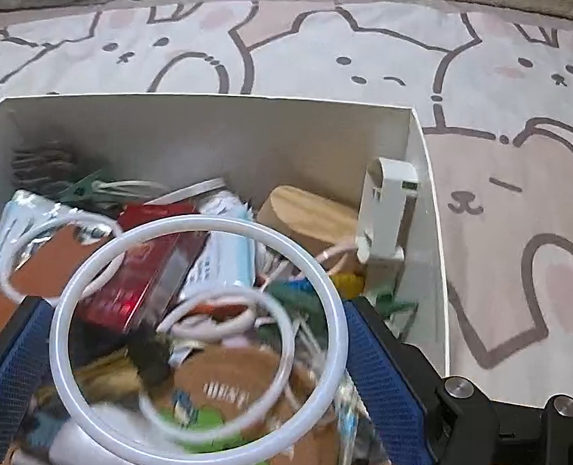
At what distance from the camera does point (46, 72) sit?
1.663 ft

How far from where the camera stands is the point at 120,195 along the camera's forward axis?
29.8cm

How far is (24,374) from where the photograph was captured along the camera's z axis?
0.083 m

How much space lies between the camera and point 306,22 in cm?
54.6

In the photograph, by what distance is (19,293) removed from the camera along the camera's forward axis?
0.670 feet

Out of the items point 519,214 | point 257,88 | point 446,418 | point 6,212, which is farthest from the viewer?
point 257,88

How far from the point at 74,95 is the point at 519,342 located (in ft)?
1.204

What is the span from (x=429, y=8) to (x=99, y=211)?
57.2 centimetres

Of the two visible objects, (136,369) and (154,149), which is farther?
(154,149)

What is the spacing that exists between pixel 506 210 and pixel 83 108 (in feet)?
1.175

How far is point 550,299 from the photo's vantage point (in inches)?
11.16

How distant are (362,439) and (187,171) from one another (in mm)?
215

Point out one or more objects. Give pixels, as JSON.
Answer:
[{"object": "ring", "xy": [197, 335]}]

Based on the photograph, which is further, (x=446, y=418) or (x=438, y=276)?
(x=438, y=276)

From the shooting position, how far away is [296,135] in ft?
0.872

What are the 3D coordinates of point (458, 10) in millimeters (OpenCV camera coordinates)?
(296, -339, 571)

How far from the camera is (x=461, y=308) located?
0.286m

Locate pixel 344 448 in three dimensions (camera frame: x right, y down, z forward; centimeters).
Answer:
(3.0, 9.8, 17.4)
